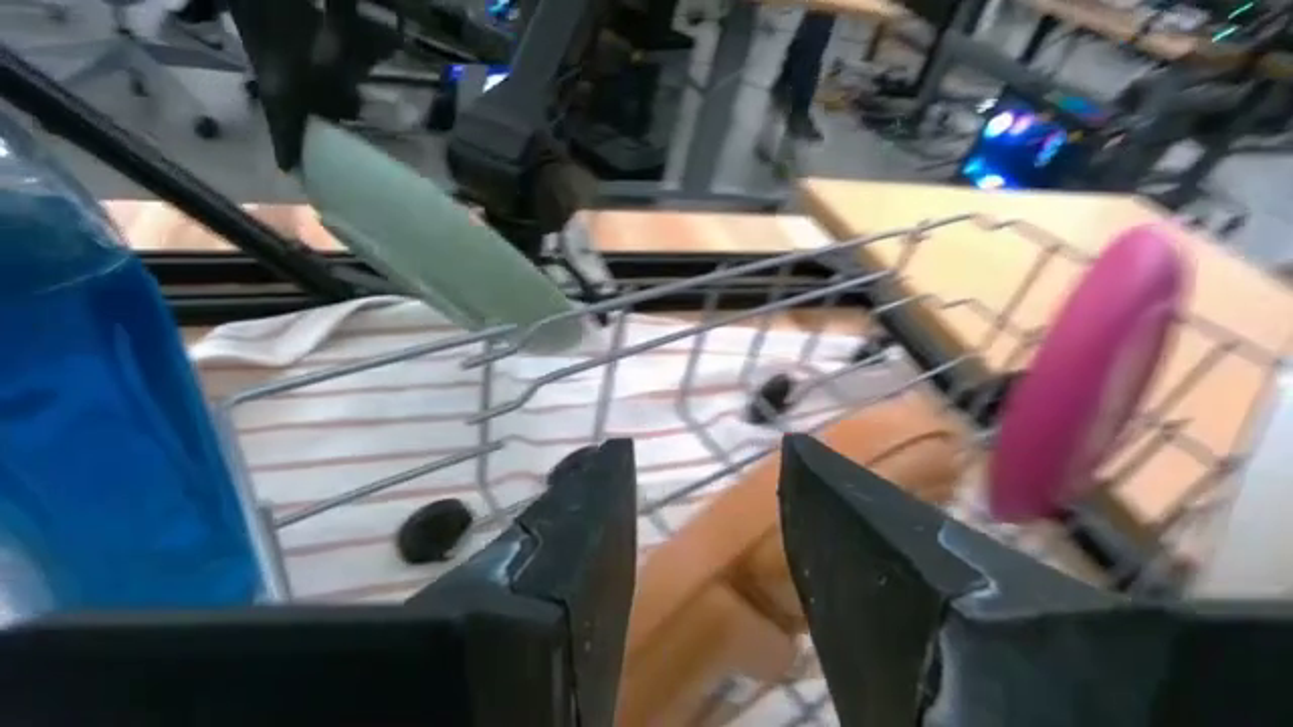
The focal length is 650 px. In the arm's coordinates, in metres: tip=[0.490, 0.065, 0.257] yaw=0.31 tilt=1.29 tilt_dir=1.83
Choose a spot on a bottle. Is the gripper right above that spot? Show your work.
Bottle: pixel (124, 524)
Spot straight below the gripper: (639, 690)
Offset right in the image ≈ -0.201 m
Offset up in the image ≈ 0.093 m
Image right, in the arm's axes = (cos(yaw), sin(yaw)) = (cos(0.31), sin(0.31)) = (0.952, 0.305)
Image up, in the arm's axes = (-sin(yaw), cos(yaw)) = (-0.305, 0.952)
Move = offset right · image right + offset up · image up = -0.201 · (0.952, 0.305) + 0.093 · (-0.305, 0.952) = (-0.220, 0.027) m
New position = tip + move = (0.490, 0.065) + (-0.220, 0.027) = (0.270, 0.092) m
Length of the move = √((-0.220)² + 0.027²) = 0.222 m
Lined up (within 0.02 m)? 0.222 ≥ 0.02, so no
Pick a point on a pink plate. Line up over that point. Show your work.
Pink plate: pixel (1079, 390)
Spot straight below the gripper: (639, 690)
Offset right in the image ≈ 0.222 m
Offset up in the image ≈ 0.171 m
Image right, in the arm's axes = (cos(yaw), sin(yaw)) = (cos(0.31), sin(0.31)) = (0.952, 0.305)
Image up, in the arm's axes = (-sin(yaw), cos(yaw)) = (-0.305, 0.952)
Move = offset right · image right + offset up · image up = 0.222 · (0.952, 0.305) + 0.171 · (-0.305, 0.952) = (0.159, 0.231) m
New position = tip + move = (0.490, 0.065) + (0.159, 0.231) = (0.649, 0.296) m
Length of the move = √(0.159² + 0.231²) = 0.280 m
Lined up before the move (within 0.02 m)? 0.280 ≥ 0.02, so no
